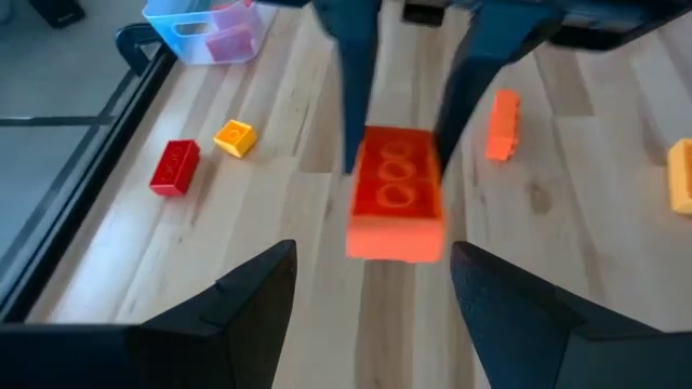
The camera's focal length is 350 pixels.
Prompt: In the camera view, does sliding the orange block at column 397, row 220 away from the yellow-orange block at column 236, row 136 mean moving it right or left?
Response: right

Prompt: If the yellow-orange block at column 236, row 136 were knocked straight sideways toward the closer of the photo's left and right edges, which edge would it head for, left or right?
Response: left

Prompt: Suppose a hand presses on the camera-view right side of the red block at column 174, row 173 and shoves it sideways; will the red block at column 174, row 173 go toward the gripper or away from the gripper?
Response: away from the gripper

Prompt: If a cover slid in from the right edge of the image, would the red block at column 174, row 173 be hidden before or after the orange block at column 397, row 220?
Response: after

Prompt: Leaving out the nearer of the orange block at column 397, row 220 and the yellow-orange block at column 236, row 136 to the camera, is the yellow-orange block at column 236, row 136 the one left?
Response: yes

